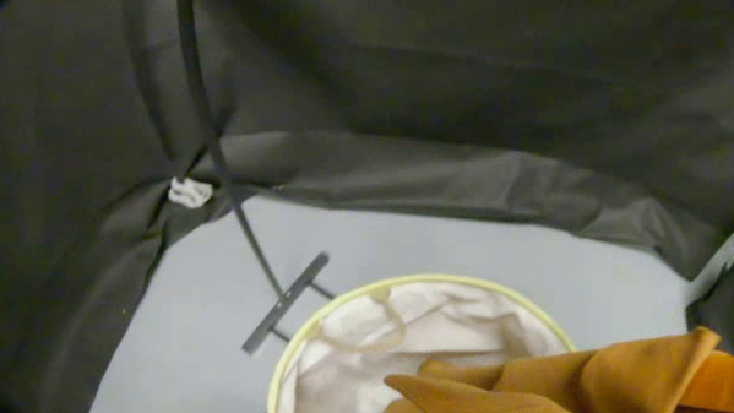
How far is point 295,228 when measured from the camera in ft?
3.491

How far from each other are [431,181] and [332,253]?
0.322 meters

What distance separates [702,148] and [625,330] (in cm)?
53.6

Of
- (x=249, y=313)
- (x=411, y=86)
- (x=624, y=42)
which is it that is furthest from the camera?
(x=249, y=313)

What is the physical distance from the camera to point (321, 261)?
97.7 cm

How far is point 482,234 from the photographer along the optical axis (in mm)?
981

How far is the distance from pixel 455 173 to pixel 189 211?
2.407ft

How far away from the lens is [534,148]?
77.5 cm

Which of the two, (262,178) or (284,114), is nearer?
(284,114)

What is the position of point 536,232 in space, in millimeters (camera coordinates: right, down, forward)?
(444, 75, 964)

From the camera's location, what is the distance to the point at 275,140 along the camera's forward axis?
3.095 feet

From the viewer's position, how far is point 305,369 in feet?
1.399

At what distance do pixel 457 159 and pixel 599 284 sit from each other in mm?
509

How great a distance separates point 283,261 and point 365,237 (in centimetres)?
22.8

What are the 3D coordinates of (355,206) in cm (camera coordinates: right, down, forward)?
(-3.0, -0.1, 103.9)

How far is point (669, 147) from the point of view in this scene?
2.114 ft

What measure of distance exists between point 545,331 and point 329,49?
639mm

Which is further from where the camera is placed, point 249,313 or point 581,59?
point 249,313

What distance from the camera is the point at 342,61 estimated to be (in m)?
0.704

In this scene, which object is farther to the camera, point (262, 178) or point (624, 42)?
point (262, 178)

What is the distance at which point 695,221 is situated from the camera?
2.455ft

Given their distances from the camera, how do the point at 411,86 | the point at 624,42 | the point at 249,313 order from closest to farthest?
1. the point at 624,42
2. the point at 411,86
3. the point at 249,313

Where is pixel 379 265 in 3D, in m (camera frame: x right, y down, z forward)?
(0.027, 0.163, 0.965)
